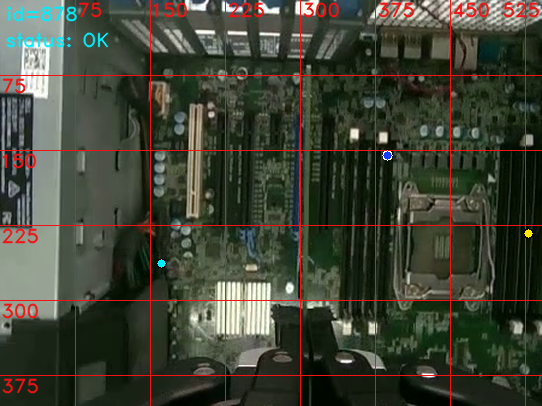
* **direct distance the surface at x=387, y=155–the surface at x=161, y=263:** 0.193 metres
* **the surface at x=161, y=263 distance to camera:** 0.361 metres
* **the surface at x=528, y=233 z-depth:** 0.377 metres
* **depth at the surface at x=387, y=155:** 0.370 metres
